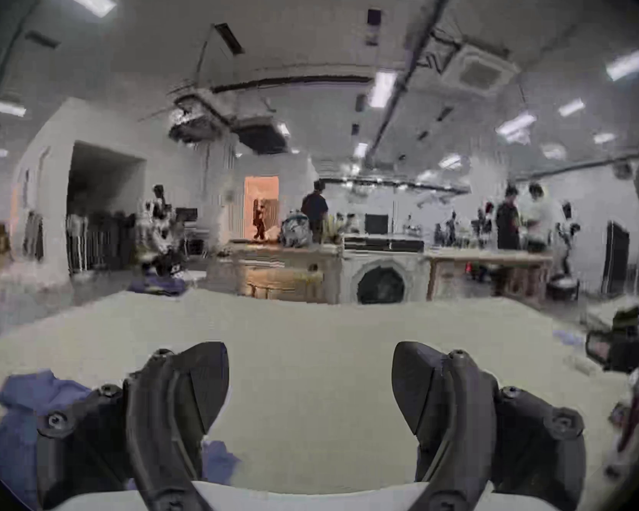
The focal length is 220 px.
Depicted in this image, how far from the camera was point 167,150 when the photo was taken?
4192mm

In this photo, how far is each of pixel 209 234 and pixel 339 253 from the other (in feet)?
17.449

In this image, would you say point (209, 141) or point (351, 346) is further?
point (209, 141)

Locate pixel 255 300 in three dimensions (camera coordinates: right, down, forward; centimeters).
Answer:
(-29.6, 20.9, 97.2)

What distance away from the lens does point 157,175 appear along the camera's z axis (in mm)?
3992

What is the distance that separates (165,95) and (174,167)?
198.2 centimetres

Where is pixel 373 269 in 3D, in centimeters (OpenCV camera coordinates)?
(37.8, 10.2, 151.6)

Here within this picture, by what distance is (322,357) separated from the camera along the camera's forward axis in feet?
1.812

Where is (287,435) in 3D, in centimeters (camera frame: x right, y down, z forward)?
(-5.0, 31.1, 29.3)

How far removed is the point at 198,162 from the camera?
5.490 m

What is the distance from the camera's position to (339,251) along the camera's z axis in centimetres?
151.3

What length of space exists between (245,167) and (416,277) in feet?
21.006

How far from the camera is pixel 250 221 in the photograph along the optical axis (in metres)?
6.816

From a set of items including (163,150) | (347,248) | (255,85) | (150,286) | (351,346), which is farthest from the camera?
(163,150)

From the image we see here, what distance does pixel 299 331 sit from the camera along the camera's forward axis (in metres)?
0.696

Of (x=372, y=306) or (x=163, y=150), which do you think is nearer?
(x=372, y=306)

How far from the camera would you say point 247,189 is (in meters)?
6.698

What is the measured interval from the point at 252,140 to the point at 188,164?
1974mm

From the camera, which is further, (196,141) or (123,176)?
(196,141)

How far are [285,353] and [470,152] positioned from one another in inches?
304.93

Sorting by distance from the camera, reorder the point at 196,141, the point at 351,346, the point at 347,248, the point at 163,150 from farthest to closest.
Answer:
1. the point at 196,141
2. the point at 163,150
3. the point at 347,248
4. the point at 351,346

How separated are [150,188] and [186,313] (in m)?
4.900

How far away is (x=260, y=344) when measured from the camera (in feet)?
1.929
